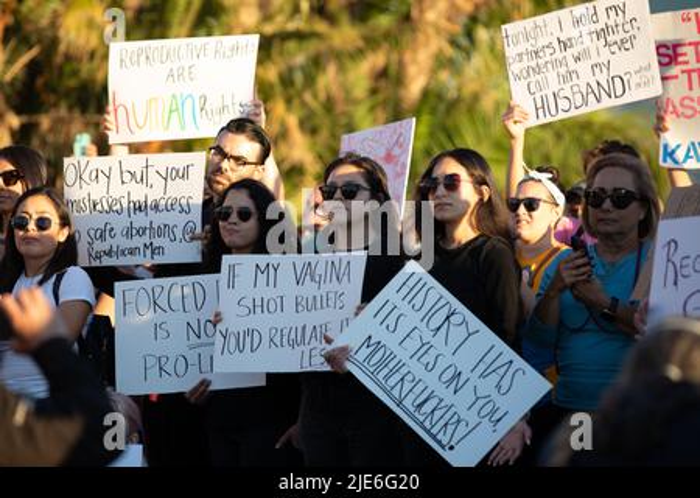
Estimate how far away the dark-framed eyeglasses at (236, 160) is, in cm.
1512.5
